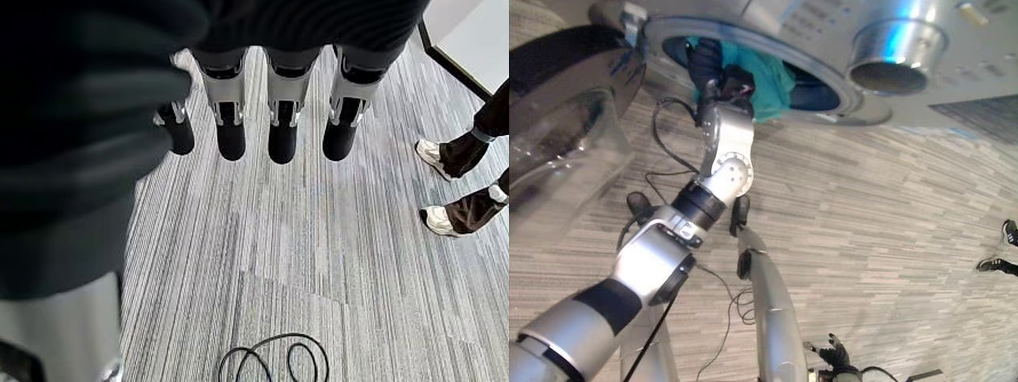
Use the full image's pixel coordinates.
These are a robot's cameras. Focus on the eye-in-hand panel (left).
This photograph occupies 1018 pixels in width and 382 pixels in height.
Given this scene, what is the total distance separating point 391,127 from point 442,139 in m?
0.449

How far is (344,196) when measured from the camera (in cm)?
112.6

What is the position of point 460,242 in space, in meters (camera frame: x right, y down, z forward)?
(0.816, 0.206, 1.390)

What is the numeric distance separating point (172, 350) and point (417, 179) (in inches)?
47.24

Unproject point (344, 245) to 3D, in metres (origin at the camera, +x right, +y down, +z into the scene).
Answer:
(0.258, 0.155, 1.008)

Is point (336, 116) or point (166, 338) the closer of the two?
point (336, 116)

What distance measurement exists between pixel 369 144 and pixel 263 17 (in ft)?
4.505

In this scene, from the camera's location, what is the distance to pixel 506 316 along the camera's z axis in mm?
1298

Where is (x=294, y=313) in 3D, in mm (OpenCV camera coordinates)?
(93, 284, 803)

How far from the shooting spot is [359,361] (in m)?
0.819

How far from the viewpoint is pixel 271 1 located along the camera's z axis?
0.262 feet

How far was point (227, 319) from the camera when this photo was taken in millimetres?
719

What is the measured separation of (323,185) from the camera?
3.569 feet

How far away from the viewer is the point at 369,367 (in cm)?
82.3

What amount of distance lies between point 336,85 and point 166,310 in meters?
0.620

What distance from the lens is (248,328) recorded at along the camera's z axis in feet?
2.407

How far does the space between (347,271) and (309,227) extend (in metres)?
0.161

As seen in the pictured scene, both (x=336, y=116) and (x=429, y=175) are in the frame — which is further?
(x=429, y=175)

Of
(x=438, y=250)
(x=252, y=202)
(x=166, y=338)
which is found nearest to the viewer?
(x=166, y=338)

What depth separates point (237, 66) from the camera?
0.443 ft

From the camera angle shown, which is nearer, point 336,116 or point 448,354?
point 336,116

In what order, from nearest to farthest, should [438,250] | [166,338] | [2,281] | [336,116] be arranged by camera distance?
[2,281] < [336,116] < [166,338] < [438,250]
